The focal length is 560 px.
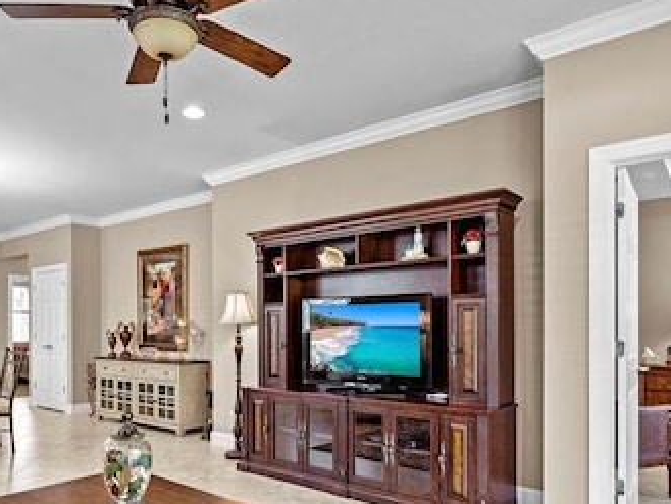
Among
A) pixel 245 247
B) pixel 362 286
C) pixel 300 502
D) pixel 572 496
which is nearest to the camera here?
pixel 572 496

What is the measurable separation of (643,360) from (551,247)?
12.3ft

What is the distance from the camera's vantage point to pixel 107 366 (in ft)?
21.8

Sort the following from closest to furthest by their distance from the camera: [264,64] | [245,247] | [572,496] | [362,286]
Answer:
[264,64] < [572,496] < [362,286] < [245,247]

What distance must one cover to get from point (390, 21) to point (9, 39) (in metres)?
2.03

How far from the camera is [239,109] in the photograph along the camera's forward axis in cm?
415

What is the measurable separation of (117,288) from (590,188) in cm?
609

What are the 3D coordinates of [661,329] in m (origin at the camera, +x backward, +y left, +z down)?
(-6.57, -3.41, 0.88)

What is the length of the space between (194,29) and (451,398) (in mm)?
2697

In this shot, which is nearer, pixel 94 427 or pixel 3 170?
pixel 3 170

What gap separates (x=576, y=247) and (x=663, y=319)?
4.00 metres

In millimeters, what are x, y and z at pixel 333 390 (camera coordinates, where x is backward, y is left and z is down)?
(-4244, 33, 1067)

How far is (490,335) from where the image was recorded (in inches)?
144

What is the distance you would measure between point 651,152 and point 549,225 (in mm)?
563

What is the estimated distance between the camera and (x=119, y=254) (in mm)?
7457

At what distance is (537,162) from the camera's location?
4.01 metres

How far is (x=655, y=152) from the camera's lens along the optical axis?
124 inches

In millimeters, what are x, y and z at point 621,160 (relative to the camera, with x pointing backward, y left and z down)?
(-3234, -1422, -438)

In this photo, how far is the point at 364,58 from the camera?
355 centimetres

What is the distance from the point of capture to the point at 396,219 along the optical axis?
407cm

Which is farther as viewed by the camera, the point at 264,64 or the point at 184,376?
the point at 184,376

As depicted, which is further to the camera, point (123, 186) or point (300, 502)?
point (123, 186)

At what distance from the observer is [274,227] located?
5.15 meters
